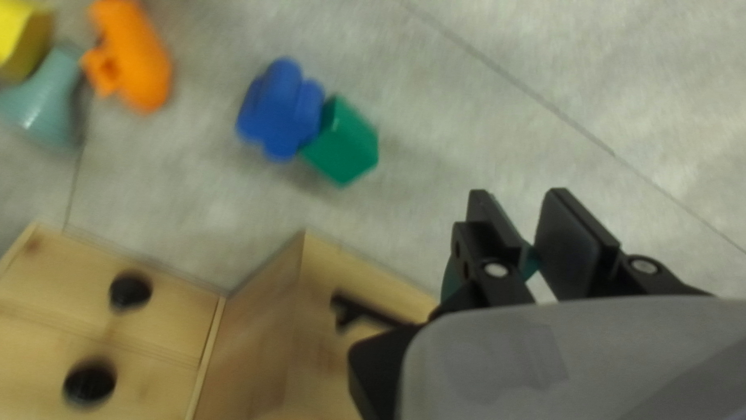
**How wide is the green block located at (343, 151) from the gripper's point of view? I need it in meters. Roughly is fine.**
0.04

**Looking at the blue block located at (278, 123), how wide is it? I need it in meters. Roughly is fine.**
0.05

